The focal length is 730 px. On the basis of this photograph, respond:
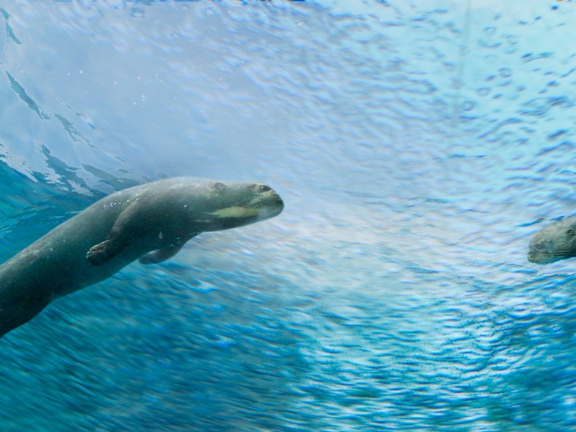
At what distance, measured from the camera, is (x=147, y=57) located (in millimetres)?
6539

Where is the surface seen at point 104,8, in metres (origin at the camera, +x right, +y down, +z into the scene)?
(-1.34, -1.63, 6.20)

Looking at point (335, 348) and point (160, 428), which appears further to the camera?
point (160, 428)

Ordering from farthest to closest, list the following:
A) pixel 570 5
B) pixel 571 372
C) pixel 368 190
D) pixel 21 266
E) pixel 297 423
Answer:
pixel 297 423 → pixel 571 372 → pixel 368 190 → pixel 21 266 → pixel 570 5

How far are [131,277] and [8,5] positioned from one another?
6.01 m

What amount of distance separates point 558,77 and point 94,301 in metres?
9.48

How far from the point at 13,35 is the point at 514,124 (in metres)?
4.26

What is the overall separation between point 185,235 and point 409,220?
128 inches

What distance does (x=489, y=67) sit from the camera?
574cm

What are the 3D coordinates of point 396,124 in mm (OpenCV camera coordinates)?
(1025, -834, 6583)

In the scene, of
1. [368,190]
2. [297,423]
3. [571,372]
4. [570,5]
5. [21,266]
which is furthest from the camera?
[297,423]

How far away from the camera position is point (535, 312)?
400 inches

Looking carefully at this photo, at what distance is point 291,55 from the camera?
244 inches

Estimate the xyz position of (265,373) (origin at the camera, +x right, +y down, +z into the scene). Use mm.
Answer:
(-302, 3152, 15073)

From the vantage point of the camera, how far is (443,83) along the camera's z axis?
598cm

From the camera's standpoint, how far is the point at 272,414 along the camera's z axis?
1789 centimetres

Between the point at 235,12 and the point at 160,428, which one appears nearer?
the point at 235,12

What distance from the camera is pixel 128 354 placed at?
50.5 feet

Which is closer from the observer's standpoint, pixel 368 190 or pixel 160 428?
pixel 368 190

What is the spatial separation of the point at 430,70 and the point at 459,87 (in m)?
0.30

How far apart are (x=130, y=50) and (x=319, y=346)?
7820mm

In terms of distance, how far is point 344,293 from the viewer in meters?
10.7

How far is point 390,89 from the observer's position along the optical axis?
6.22 meters
